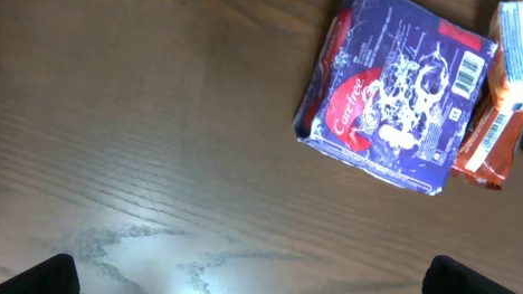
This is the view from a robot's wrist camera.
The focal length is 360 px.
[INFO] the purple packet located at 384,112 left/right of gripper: right
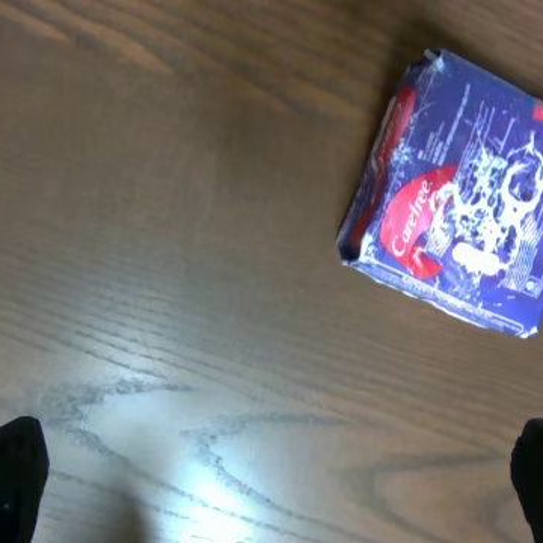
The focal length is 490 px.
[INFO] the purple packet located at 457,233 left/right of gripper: right
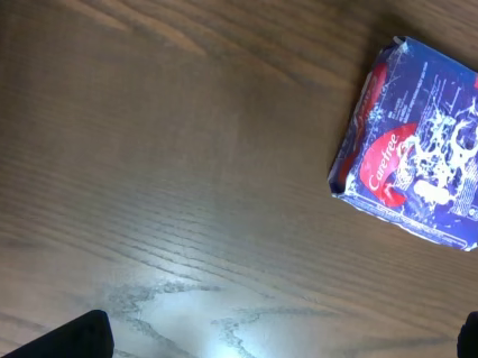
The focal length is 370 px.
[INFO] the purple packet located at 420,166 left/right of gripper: right
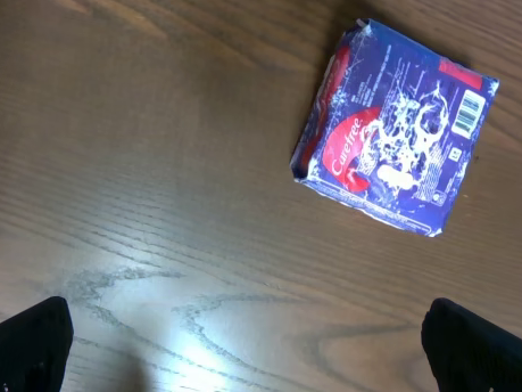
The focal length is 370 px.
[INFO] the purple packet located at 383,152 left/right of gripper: right
